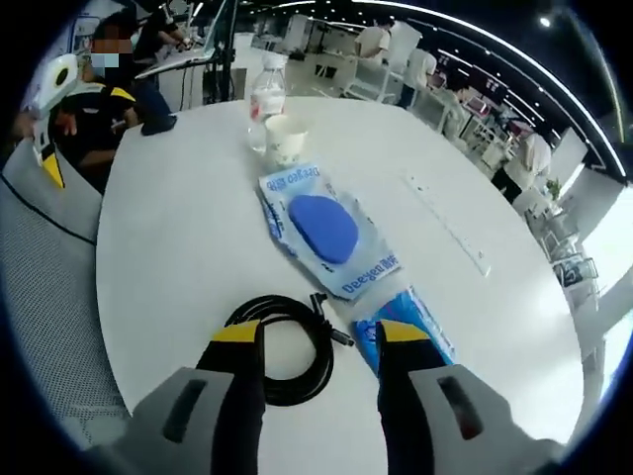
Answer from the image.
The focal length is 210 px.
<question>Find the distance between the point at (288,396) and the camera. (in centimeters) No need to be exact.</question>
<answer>It's roughly 15 cm from the lens.</answer>
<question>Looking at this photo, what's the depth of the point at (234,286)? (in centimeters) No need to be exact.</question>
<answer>Roughly 21 cm from the viewpoint.</answer>
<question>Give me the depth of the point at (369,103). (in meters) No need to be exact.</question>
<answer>0.75 m or so.</answer>
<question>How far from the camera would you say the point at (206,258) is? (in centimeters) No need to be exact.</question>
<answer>The camera is 22 cm from the point at (206,258).</answer>
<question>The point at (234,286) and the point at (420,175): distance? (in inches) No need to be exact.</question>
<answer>They're about 18 in apart.</answer>
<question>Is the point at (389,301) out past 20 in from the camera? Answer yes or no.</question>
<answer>no</answer>
